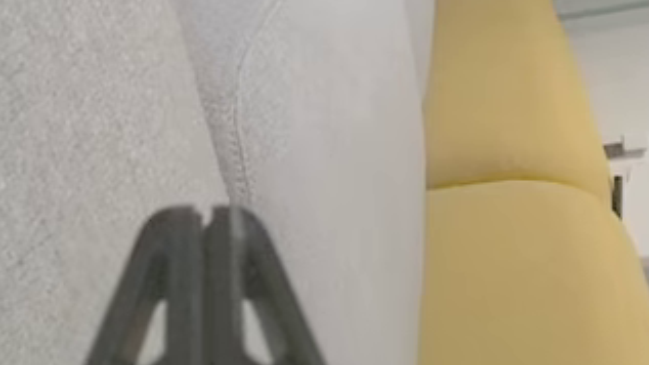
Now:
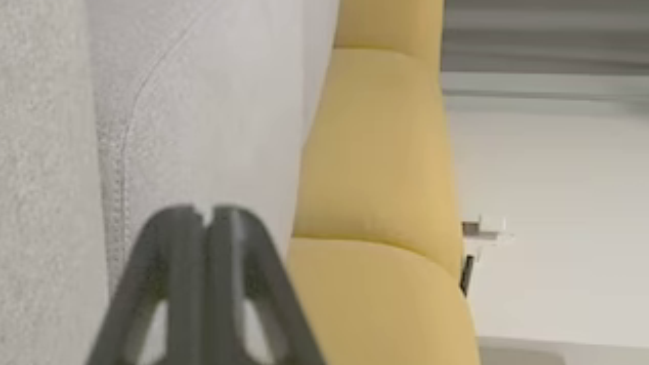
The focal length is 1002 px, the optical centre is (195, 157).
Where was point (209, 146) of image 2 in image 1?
[321, 105]
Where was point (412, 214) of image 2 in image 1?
[548, 145]
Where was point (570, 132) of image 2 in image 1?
out of view
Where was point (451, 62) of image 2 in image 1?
out of view
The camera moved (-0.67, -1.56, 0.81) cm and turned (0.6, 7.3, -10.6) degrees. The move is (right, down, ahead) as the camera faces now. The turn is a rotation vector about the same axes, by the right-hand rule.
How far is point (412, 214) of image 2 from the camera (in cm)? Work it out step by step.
Same point in image 1: (548, 145)
Lens distortion: small
Without the rotation = (548, 145) rotated by (-0.6, -7.3, 10.6) degrees = (406, 207)
Shift in y = 207 - 214 = -7 px, too small to triangulate
Depth ≈ 185.7 cm
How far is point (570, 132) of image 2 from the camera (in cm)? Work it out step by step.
Same point in image 1: out of view, so can't triangulate
Depth ≈ 312.6 cm
